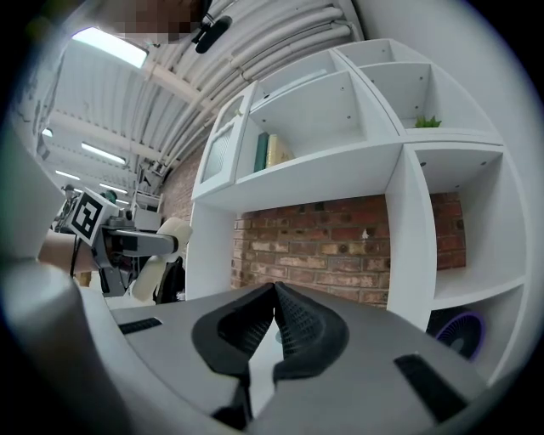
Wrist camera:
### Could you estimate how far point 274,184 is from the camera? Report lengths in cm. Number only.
36.6

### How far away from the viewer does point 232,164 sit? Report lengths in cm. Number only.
37.4

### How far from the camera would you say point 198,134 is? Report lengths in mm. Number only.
1512

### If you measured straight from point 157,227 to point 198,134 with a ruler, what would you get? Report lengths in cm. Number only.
180.9

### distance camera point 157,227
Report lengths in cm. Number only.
193.6

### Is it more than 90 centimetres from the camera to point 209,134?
yes

